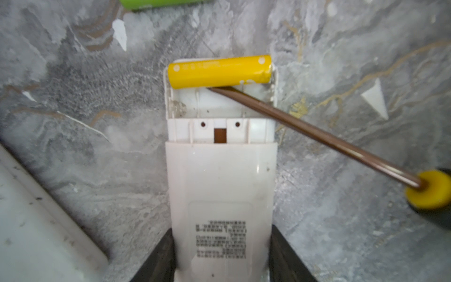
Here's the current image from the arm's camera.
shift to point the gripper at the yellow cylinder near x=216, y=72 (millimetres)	1 left / 83 up
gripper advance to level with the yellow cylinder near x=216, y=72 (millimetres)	11
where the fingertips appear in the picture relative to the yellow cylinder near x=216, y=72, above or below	below
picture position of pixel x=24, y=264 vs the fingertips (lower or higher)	lower
